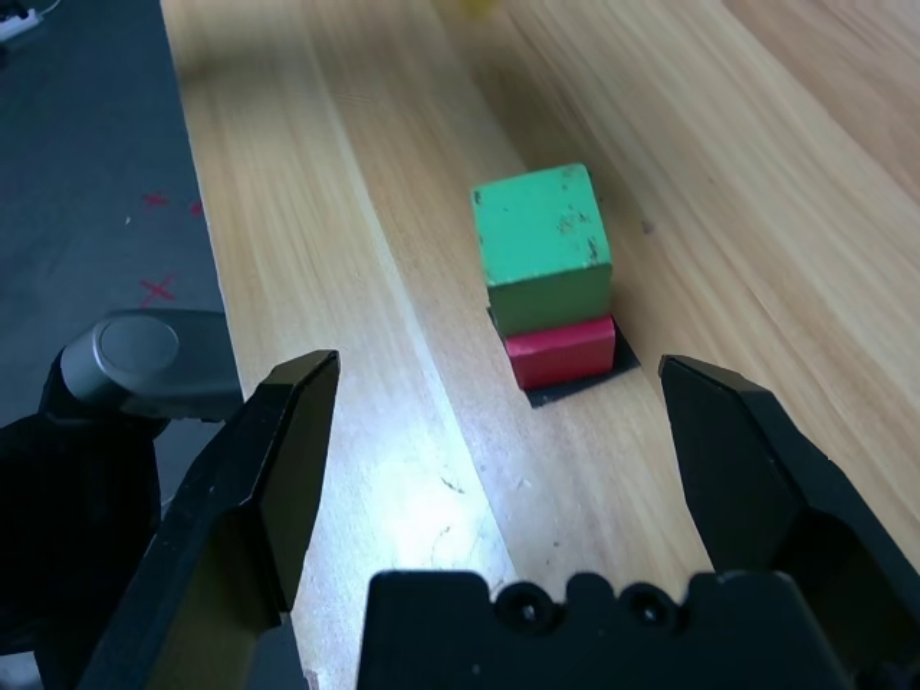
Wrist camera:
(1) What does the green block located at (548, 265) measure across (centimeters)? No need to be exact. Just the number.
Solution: 4
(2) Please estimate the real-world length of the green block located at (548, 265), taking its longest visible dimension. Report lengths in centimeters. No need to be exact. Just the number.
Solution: 5
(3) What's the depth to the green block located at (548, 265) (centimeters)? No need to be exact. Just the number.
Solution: 18
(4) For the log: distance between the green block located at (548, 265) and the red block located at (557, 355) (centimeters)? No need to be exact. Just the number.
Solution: 5
